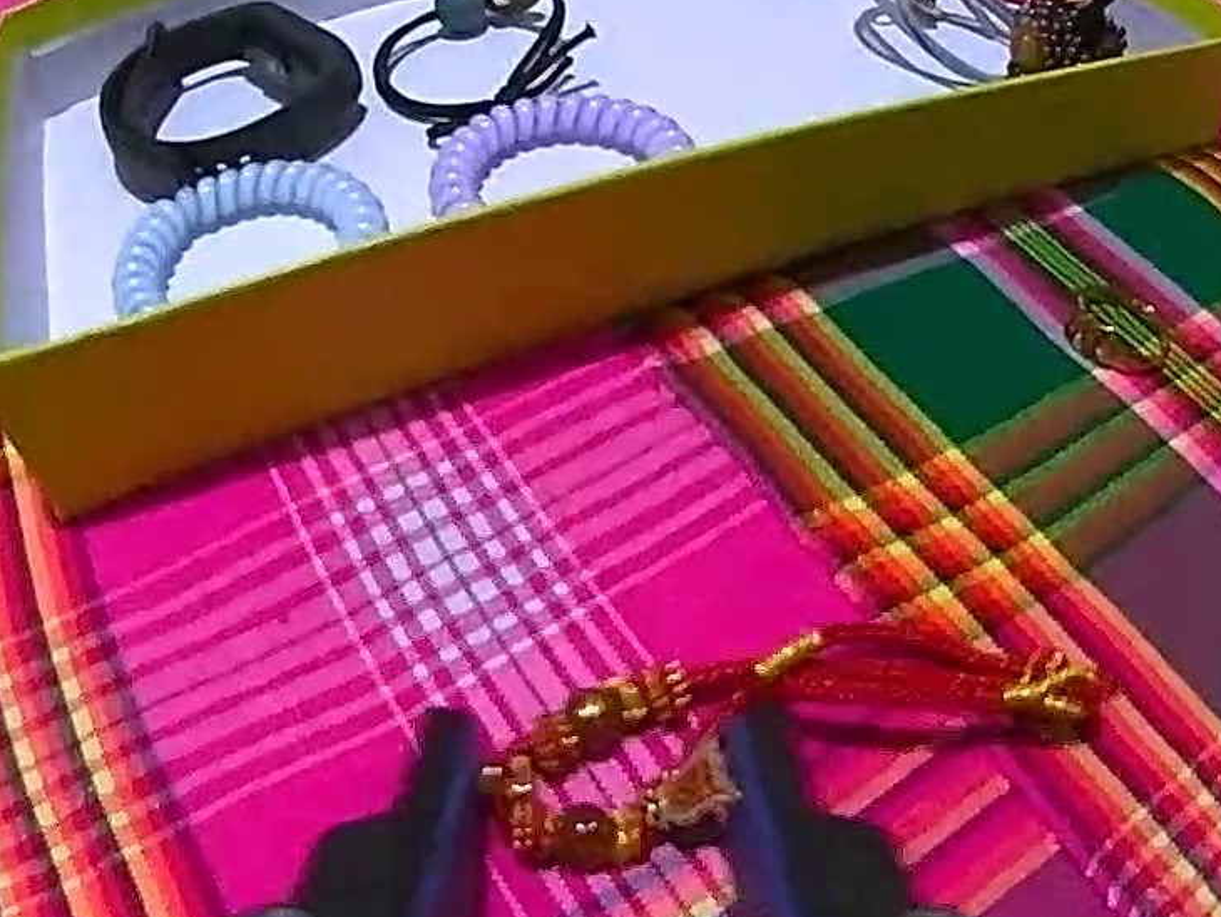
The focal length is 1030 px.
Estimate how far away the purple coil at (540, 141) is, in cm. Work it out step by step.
True size ≈ 4.8 cm
Endpoints: (429, 173), (655, 110)
Apparent size = √((655 - 429)² + (173 - 110)²) = 235 px
Depth = focal length · true size / apparent size = 1030 · 4.8 / 235 = 21.0 cm
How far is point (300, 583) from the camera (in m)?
0.144
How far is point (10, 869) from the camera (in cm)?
11.4
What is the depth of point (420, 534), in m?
0.149
